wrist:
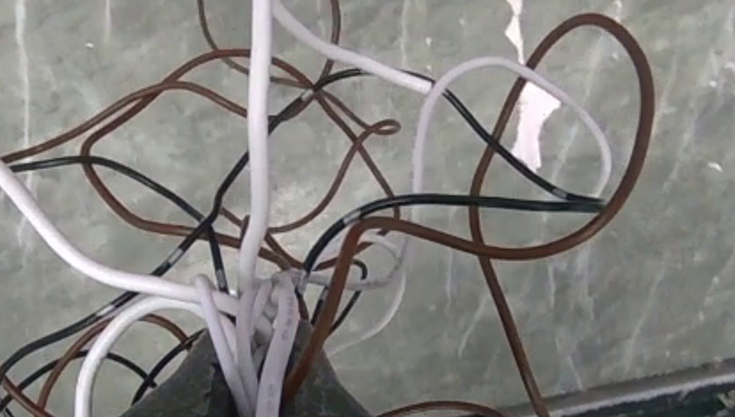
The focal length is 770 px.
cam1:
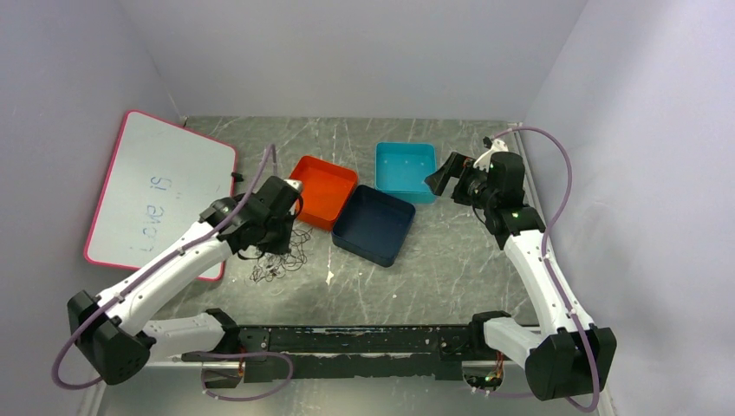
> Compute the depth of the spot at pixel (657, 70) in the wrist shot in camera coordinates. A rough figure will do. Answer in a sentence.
From the lens, the spot at pixel (657, 70) in the wrist shot is about 291 millimetres away.
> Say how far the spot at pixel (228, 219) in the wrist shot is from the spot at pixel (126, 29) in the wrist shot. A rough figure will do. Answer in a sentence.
A string stretched from the spot at pixel (228, 219) in the wrist shot to the spot at pixel (126, 29) in the wrist shot would measure 78 millimetres.
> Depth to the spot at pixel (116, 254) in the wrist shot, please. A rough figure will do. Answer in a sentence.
Relative to the camera, the spot at pixel (116, 254) in the wrist shot sits at a depth of 291 millimetres.
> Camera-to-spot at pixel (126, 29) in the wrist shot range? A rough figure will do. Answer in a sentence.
The depth of the spot at pixel (126, 29) in the wrist shot is 263 millimetres.
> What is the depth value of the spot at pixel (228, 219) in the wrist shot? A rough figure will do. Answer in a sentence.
The spot at pixel (228, 219) in the wrist shot lies at roughly 290 millimetres from the camera.
